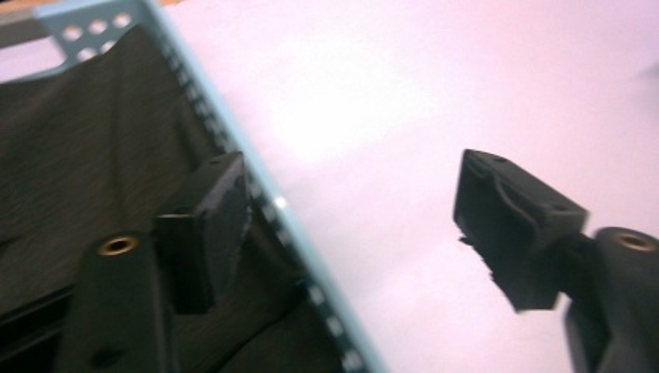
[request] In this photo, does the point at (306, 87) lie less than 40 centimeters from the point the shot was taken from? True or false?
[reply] true
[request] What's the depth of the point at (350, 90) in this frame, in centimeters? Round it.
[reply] It's about 31 centimeters away.
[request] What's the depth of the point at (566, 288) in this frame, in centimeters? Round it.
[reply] The camera is 7 centimeters from the point at (566, 288).
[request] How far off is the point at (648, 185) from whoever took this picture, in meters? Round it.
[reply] Somewhere near 0.29 meters.
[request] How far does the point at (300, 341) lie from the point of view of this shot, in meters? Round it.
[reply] 0.19 meters, roughly.
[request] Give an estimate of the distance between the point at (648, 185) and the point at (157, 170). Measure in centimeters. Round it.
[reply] 39 centimeters or so.
